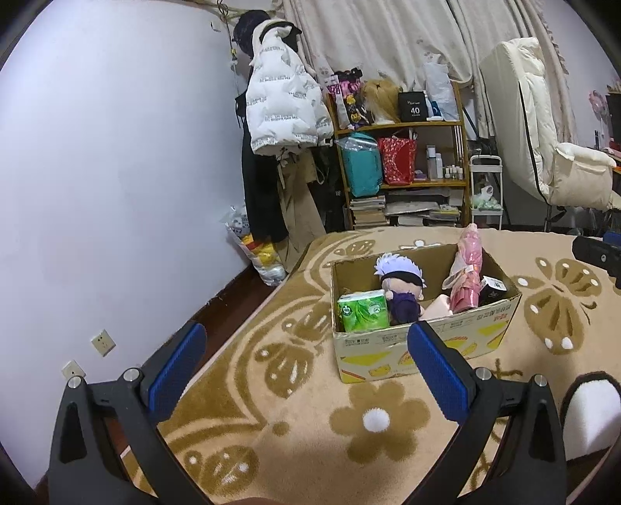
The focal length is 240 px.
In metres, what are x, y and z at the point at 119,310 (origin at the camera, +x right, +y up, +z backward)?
(-0.769, -0.231, -0.739)

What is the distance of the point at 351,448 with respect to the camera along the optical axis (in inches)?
7.84

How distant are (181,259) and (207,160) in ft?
1.767

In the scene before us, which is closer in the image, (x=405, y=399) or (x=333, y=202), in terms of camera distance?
(x=405, y=399)

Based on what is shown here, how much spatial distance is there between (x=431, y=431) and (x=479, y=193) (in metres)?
1.250

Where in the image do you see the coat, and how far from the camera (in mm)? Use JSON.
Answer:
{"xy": [283, 105], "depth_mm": 856}

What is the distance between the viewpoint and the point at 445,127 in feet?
3.626

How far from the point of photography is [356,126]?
3.605 feet

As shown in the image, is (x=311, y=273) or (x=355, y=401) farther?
(x=311, y=273)

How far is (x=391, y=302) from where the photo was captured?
0.290 meters

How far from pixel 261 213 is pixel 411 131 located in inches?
34.84

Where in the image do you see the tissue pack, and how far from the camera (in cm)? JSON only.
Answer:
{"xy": [363, 311], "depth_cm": 25.5}

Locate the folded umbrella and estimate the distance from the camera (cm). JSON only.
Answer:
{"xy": [468, 268], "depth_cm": 26.0}

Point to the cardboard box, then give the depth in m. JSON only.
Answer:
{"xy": [385, 354], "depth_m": 0.247}

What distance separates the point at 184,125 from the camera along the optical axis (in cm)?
97.6

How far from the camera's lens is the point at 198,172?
1.092m

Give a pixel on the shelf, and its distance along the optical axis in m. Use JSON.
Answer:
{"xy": [424, 184], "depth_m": 1.117}

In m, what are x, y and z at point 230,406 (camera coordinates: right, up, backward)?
(-0.112, -0.221, -0.284)

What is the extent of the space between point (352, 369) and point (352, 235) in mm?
512

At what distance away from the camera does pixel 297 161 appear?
118.4 cm

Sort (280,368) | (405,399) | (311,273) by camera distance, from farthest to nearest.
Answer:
(311,273)
(280,368)
(405,399)

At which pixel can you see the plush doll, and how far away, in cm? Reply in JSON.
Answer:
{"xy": [400, 288], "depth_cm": 29.8}

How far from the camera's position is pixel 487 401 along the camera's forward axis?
0.046m
